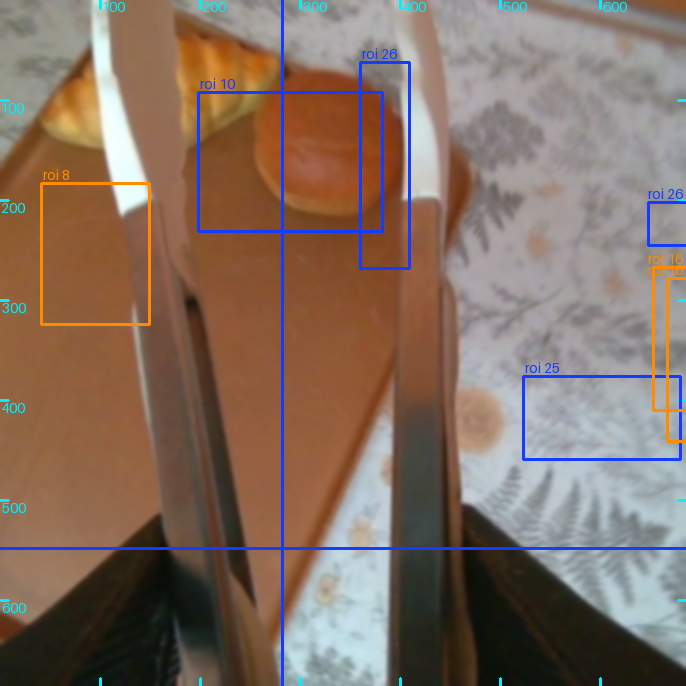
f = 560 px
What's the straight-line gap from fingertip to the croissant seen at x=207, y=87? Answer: 31.0 centimeters
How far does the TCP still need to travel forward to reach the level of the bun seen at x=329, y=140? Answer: 26.8 centimeters
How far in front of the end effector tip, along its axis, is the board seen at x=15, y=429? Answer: 18.1 centimeters
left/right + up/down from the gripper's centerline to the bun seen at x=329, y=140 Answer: 1.3 centimeters right, 3.4 centimeters up
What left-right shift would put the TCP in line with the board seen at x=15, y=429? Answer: 16.2 centimeters left
